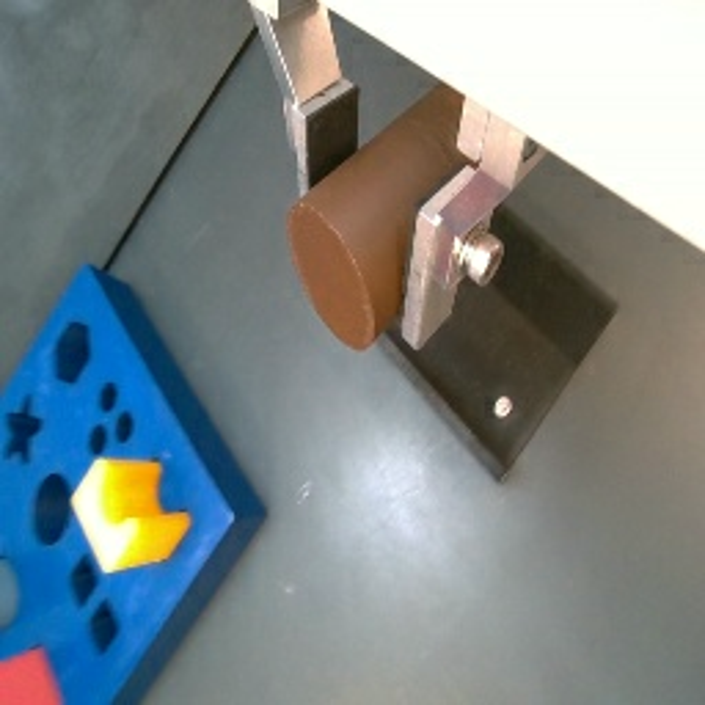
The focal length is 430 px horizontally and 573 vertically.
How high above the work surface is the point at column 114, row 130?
4.4 cm.
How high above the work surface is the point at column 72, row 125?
6.5 cm.
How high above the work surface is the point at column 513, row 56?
25.0 cm.
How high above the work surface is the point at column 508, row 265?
2.0 cm.
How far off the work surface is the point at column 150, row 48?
5.1 cm.
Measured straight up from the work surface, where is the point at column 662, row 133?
25.2 cm.
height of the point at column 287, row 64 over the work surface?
21.3 cm.
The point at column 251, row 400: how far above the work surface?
0.0 cm.
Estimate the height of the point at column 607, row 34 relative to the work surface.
25.7 cm.
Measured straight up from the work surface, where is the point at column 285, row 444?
0.0 cm.
